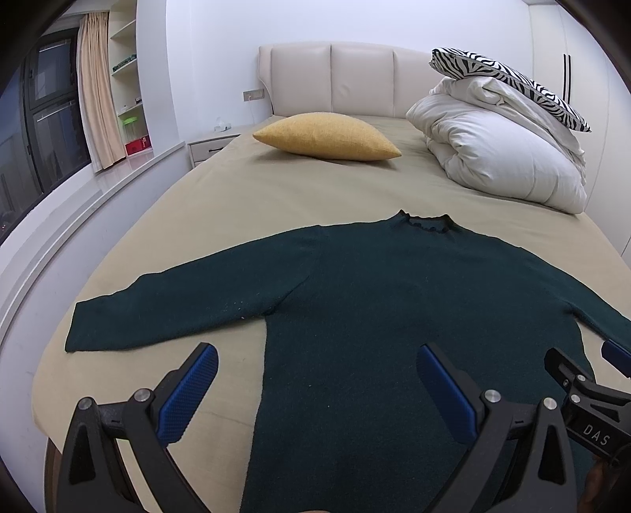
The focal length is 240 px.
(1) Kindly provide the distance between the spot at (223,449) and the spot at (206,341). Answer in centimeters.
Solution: Looks like 11.7 cm.
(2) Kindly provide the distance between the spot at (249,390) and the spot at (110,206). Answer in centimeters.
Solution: Looks like 149.7 cm.
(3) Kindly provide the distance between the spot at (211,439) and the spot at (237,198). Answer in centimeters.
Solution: Looks like 45.2 cm.
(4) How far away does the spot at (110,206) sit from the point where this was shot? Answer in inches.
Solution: It's 40.0 in away.
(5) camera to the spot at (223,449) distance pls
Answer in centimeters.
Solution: 15.2 cm or so.
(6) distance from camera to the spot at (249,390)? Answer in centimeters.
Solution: I'd say 19.6 cm.
